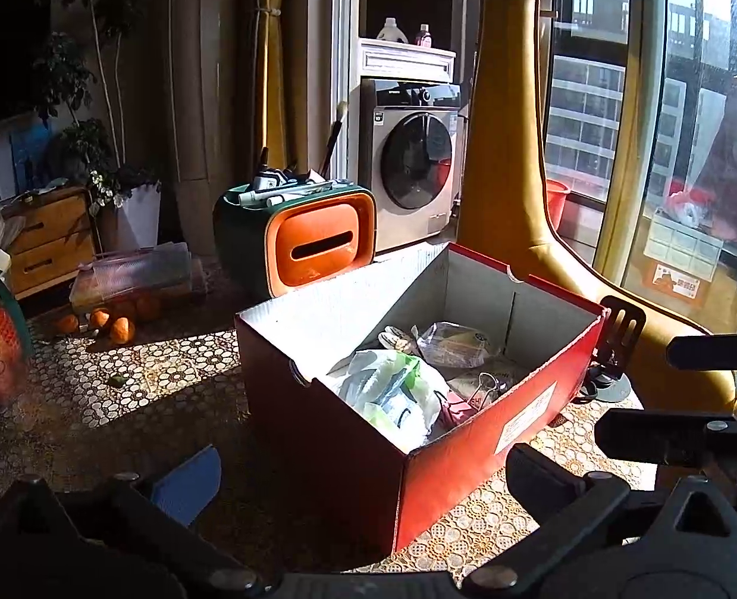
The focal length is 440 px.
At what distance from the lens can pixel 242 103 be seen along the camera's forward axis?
5.060 ft

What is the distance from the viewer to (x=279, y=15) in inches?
55.97

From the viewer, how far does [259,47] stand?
4.677 feet

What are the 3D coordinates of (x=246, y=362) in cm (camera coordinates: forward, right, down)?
(36.8, -10.4, 5.3)

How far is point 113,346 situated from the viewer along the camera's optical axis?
0.50 meters

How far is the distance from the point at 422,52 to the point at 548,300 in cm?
186.2

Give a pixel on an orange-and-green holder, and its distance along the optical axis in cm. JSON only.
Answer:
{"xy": [304, 236], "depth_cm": 54.7}

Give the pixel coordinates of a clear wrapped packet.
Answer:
[458,343]

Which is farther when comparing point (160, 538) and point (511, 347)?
point (511, 347)

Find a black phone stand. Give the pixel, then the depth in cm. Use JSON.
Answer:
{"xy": [616, 349], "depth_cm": 41.8}

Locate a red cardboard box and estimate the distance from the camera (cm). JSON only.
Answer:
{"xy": [464, 468], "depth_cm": 28.6}

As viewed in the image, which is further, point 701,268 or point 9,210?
point 701,268

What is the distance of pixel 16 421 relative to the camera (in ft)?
1.20

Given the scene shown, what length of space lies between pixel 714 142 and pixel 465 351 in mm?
2141

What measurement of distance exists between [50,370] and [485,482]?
0.51 meters

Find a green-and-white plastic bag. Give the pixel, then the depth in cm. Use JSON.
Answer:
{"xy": [393, 385], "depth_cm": 34.2}

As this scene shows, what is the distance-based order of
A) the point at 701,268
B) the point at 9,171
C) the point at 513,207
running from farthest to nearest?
1. the point at 701,268
2. the point at 9,171
3. the point at 513,207

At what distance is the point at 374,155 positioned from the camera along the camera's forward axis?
184.5 cm

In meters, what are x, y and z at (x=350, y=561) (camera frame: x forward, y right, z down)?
(0.275, -0.012, 0.183)

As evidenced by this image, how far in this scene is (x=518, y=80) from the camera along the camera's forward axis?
0.67m

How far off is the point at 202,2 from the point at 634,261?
170.2cm

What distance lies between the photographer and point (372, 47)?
1.67 m
